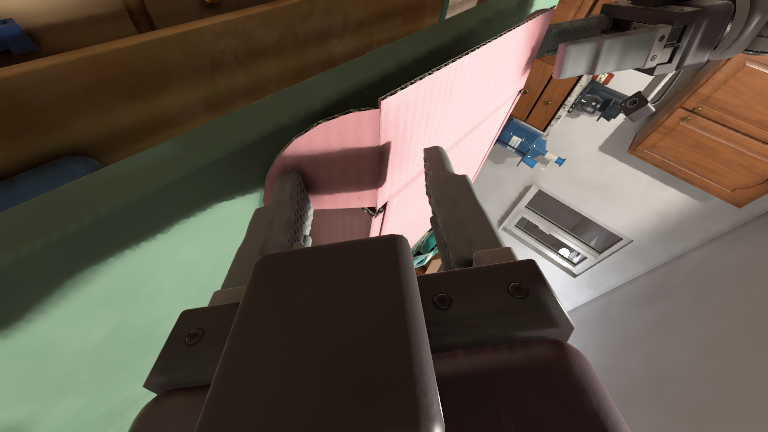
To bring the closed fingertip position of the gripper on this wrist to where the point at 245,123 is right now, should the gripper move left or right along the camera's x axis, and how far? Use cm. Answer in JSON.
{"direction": "left", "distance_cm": 7.4}

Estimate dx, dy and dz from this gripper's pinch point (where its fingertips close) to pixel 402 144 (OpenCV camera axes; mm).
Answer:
(21, -21, 7)

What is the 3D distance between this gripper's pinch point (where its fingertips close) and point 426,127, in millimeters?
54

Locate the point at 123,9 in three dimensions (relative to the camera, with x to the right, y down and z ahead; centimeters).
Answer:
(-35.2, -27.9, 39.0)

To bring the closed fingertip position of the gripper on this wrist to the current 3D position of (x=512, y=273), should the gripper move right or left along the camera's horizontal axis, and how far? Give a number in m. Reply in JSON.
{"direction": "right", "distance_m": 0.042}

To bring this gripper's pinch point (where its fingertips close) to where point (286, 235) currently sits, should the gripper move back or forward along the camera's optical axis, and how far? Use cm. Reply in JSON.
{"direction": "back", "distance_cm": 4.3}

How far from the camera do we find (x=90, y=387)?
0.187 meters

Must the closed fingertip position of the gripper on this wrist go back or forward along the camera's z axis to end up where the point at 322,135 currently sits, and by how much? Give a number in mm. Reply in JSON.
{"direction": "back", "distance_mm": 20}

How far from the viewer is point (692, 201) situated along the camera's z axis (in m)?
2.317

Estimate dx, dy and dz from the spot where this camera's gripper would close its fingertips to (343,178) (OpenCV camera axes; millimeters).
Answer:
(-12, -1, 2)

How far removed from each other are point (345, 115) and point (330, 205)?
0.060m

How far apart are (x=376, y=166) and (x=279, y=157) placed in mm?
50

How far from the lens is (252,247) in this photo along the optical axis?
0.350ft

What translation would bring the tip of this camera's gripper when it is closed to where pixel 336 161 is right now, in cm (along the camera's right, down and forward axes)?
(-1.4, -0.9, -0.7)

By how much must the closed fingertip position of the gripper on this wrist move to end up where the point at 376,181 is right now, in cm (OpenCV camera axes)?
(0.6, -0.1, 0.8)

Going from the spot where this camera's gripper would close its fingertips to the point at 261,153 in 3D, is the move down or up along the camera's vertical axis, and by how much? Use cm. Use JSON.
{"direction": "up", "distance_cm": 2.0}

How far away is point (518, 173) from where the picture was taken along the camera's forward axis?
10.460ft

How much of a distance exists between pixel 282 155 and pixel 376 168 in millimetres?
49

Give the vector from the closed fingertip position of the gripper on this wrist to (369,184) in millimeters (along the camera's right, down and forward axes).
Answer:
(2, 1, 9)

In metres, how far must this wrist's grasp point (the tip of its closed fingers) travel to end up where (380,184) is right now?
0.014
